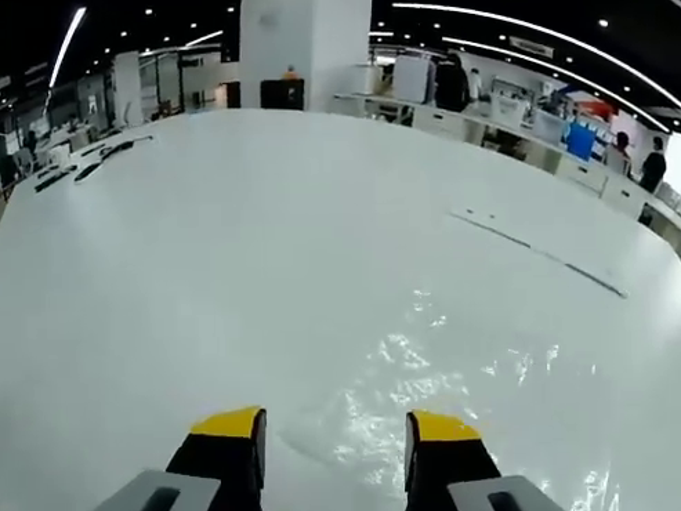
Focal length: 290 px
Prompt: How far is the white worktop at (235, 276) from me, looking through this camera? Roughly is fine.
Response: I'd say 255 mm.

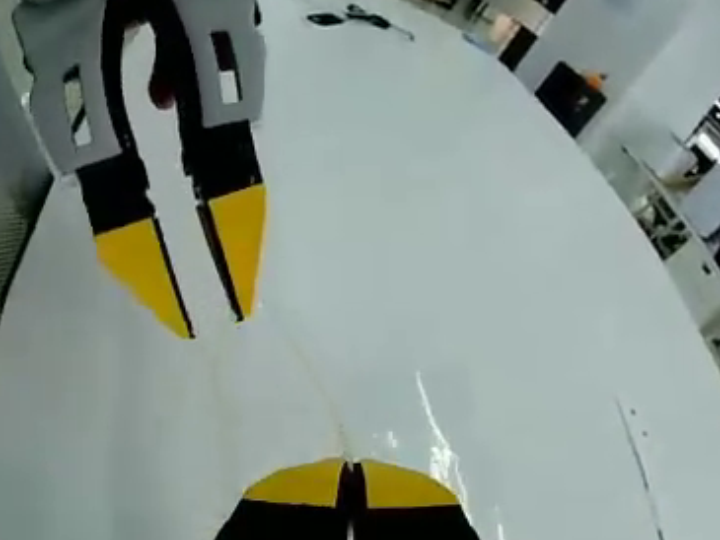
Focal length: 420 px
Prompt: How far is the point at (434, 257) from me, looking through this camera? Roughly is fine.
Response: I'd say 421 mm.

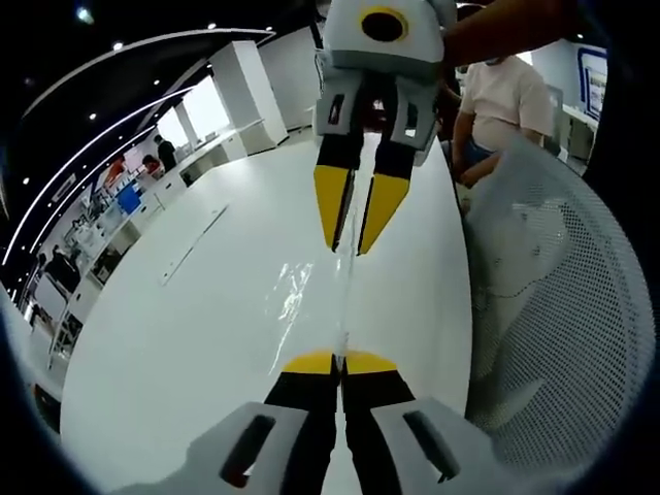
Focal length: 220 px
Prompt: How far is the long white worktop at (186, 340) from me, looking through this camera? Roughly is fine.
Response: I'd say 277 mm.

